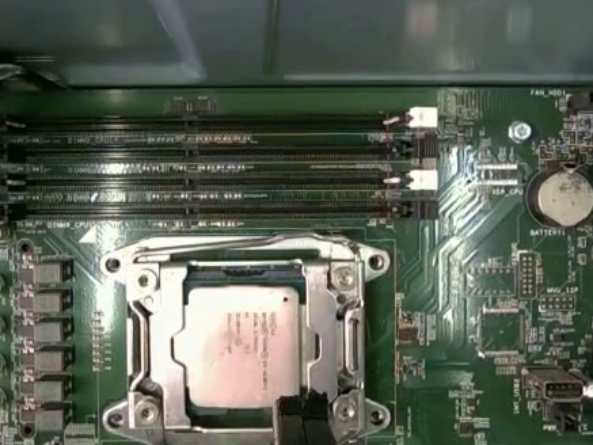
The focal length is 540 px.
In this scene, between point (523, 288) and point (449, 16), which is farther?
point (523, 288)

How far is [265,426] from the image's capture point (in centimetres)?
19.2

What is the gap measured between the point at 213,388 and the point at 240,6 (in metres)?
0.129

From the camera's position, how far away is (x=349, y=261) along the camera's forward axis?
0.192m

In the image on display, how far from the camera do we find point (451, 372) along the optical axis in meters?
0.201

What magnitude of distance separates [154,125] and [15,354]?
97 millimetres

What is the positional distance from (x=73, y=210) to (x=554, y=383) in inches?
6.95

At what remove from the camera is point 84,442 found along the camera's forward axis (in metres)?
0.193

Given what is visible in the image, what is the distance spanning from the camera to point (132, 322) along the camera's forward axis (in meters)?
0.186

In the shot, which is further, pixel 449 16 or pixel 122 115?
pixel 122 115

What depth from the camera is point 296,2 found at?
0.112m

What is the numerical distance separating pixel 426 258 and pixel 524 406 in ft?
0.213

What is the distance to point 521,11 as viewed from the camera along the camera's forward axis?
0.123 metres

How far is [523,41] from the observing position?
5.81 inches

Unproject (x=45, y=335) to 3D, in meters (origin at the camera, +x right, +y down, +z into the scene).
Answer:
(-0.087, 0.039, 0.183)

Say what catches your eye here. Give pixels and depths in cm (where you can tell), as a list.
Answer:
- cpu cover [338, 320]: 19.0 cm
- thin wire lever [236, 244]
- coin battery [565, 196]: 19.4 cm

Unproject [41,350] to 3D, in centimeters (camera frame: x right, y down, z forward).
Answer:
(-8.9, 4.5, 18.4)

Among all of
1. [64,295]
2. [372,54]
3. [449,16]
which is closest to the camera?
[449,16]
